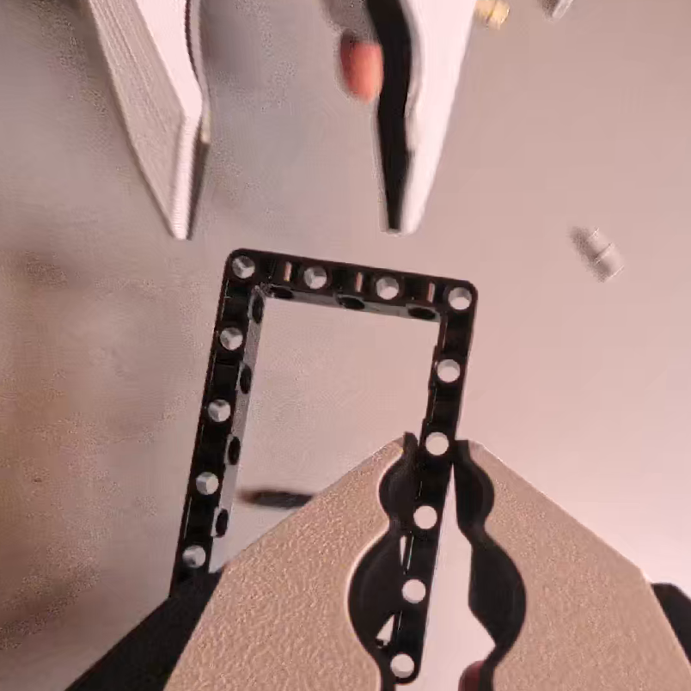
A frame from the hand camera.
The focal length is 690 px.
### What's the length of the vector from the point at x=514, y=2 to the point at x=515, y=493? Report lengths in cm. No need to be exact.
23 centimeters

### Tell me the distance from the viewpoint to the point at x=272, y=648. Report lengths in cm. No need to be exact.
8 centimeters

### Need depth of the point at x=514, y=2 from the camera. Report lengths in cm. No need to be exact.
28 centimeters

### If I'm looking through this camera, how far away is the point at x=233, y=349? Report lengths in cm. No need to be exact.
16 centimeters

### What depth would a depth sensor at the camera report for the point at x=515, y=493? Report lengths in cm. No need to be exact.
11 centimeters

